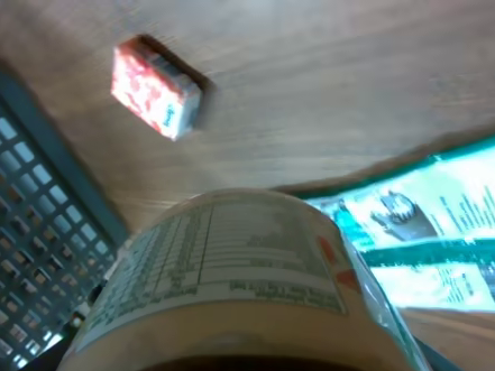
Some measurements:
The small red-and-white tissue packet has a width of 7.9 cm.
The depth of the small red-and-white tissue packet is 28.8 cm.
